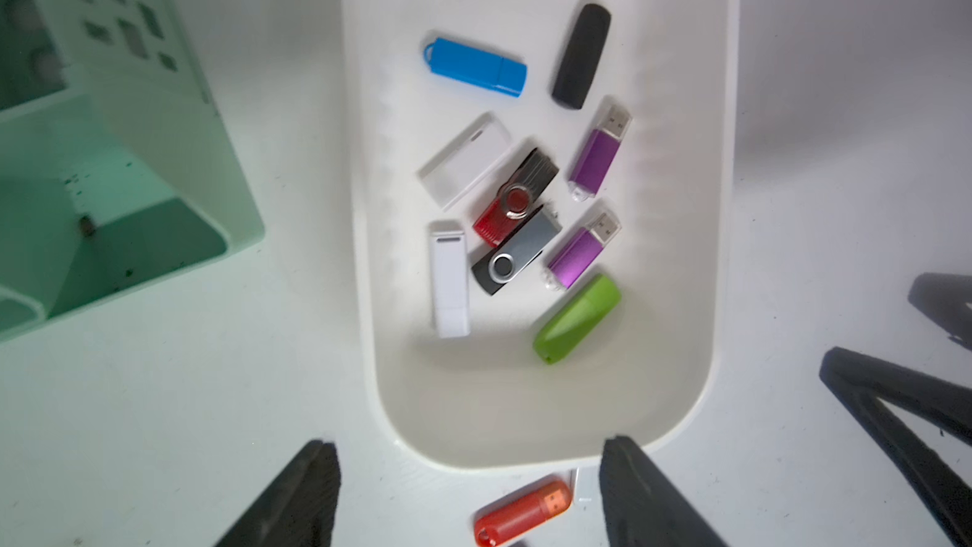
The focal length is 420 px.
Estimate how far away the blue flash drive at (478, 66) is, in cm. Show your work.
Real span ≈ 5.6 cm
Endpoints: (423, 49), (525, 82)
Span in the image = √((525 − 423)² + (82 − 49)²) = 107 px
Depth = focal length × real span / span in the image = 420 × 5.6 / 107 = 22.0 cm
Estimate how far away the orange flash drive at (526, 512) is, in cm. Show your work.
Real span ≈ 6.5 cm
Endpoints: (475, 538), (570, 490)
Span in the image = √((570 − 475)² + (538 − 490)²) = 106 px
Depth = focal length × real span / span in the image = 420 × 6.5 / 106 = 25.8 cm
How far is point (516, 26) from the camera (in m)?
0.23
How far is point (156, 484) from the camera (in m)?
0.23
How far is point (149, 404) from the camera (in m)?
0.23
